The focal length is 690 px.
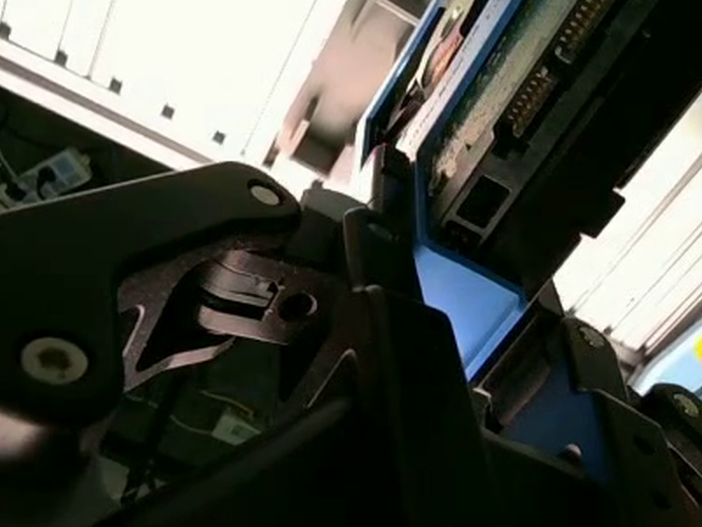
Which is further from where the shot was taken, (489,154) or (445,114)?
(445,114)

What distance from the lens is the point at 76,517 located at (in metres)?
0.07

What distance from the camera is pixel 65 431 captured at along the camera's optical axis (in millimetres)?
66

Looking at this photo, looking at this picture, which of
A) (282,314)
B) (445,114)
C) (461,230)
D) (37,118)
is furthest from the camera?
(37,118)

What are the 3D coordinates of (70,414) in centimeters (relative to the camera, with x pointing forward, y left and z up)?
(6.6, 2.6, -1.4)

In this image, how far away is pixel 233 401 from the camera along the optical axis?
1737 millimetres

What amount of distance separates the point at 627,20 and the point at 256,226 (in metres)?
0.07

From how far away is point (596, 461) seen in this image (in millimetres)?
94

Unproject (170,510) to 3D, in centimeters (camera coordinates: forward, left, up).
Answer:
(6.6, 1.7, -2.3)

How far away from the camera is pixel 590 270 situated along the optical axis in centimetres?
55.4

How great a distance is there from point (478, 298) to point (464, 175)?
2.4 cm

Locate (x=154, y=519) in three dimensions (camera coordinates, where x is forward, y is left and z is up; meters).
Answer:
(0.064, 0.018, -0.023)

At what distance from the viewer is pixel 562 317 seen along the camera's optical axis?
5.24 inches

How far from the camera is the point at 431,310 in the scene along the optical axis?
99mm

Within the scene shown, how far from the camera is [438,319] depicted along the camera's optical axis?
0.320ft

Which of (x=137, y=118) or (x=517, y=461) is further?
(x=137, y=118)

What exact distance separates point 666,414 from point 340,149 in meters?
0.41

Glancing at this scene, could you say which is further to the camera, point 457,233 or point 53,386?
point 457,233

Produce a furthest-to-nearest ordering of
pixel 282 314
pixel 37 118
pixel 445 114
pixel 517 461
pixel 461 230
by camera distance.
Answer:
pixel 37 118, pixel 445 114, pixel 461 230, pixel 282 314, pixel 517 461

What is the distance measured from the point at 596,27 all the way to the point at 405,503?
0.09 meters

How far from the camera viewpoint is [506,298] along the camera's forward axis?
13.2 cm

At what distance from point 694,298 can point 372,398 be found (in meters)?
0.55
